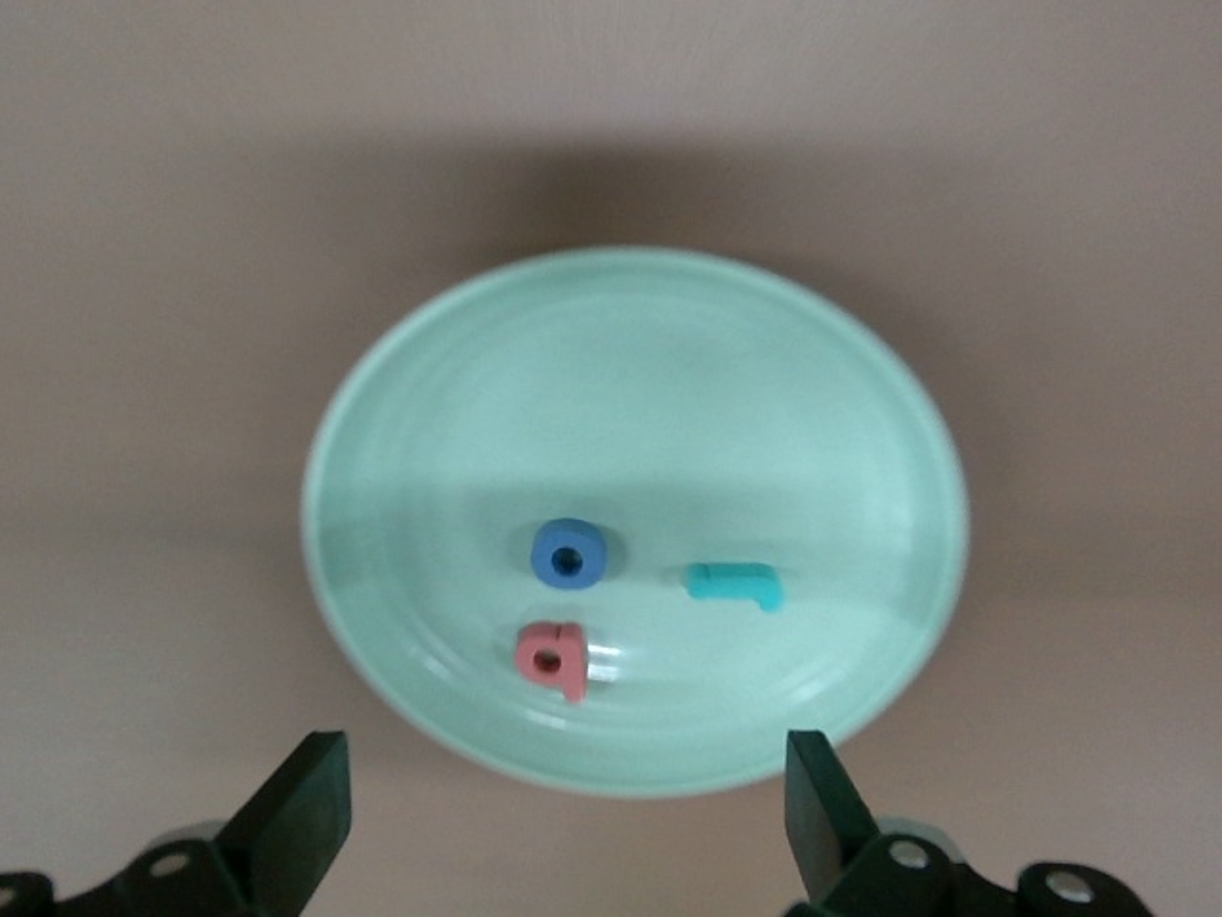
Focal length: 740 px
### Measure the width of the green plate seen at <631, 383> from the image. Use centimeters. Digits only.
19.9

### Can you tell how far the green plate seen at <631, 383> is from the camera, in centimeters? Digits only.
22.3

